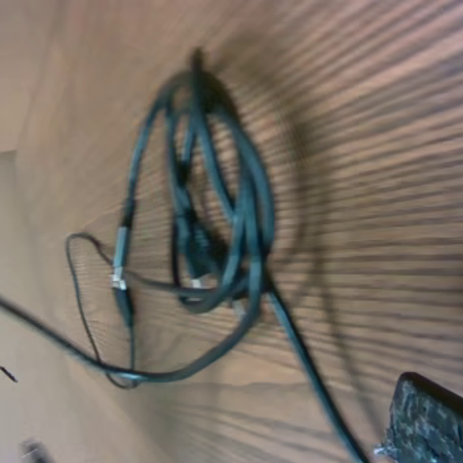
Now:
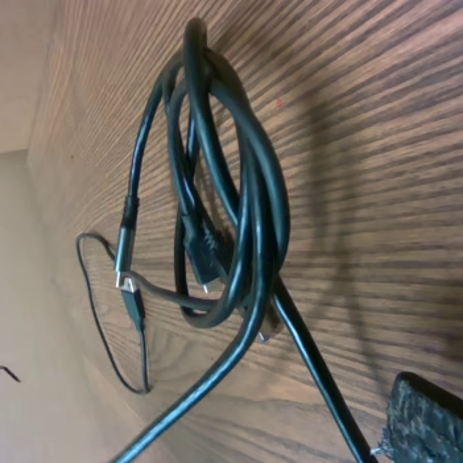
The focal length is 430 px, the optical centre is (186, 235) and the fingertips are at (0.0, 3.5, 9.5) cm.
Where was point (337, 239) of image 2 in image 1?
[313, 238]
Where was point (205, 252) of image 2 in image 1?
[197, 250]
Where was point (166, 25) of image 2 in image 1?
[166, 47]
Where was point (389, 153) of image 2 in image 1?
[356, 166]
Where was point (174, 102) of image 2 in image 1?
[173, 116]
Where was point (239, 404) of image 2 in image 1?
[223, 390]
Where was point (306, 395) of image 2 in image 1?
[287, 376]
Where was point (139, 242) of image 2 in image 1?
[133, 241]
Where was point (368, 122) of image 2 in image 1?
[340, 140]
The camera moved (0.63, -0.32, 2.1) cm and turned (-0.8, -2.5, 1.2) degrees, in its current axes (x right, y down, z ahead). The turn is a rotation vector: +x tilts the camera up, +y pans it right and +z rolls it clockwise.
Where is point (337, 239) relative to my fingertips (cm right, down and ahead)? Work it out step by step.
In image 1: (313, 238)
Lens distortion: small
Without the rotation = (313, 238) rotated by (0.8, 2.5, -1.2) degrees = (334, 229)
Shift in y = 229 − 239 = -10 px
Pixels from centre = 229 − 235 = -6 px
Depth = (focal length × move down − pixels from centre × move ahead) / shift = (430 × (-0.32) − (-6) × 2.1) / (-10) = (-137.6 − (-12.6)) / (-10) = -125 / (-10) = 12.5 cm
Right of the camera = (x − centre x) × depth / focal length = (337 − 186) × 12.5 / 430 = 4.4 cm
Down from the camera = (y − centre y) × depth / focal length = (239 − 235) × 12.5 / 430 = 0.1 cm
Offset = (right, down, depth) − fingertips = (4.4, 0.1, 12.5) − (0.0, 3.5, 9.5) = (4.4, -3.4, 3.0) cm
Between the fingers? no
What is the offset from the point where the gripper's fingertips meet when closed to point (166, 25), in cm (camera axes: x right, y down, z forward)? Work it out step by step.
In image 1: (166, 47)
Lens distortion: small
Without the rotation = (166, 47) rotated by (0.8, 2.5, -1.2) degrees = (181, 40)
Shift in x = 181 − 166 = 15 px
Pixels from centre = 181 − 186 = -5 px
Depth = (focal length × move right − pixels from centre × move ahead) / shift = (430 × 0.63 − (-5) × 2.1) / 15 = (270.9 − (-10.5)) / 15 = 281.4 / 15 = 18.8 cm
Right of the camera = (x − centre x) × depth / focal length = (166 − 186) × 18.8 / 430 = -0.9 cm
Down from the camera = (y − centre y) × depth / focal length = (25 − 235) × 18.8 / 430 = -9.2 cm
Offset = (right, down, depth) − fingertips = (-0.9, -9.2, 18.8) − (0.0, 3.5, 9.5) = (-0.9, -12.7, 9.3) cm
Between the fingers? no
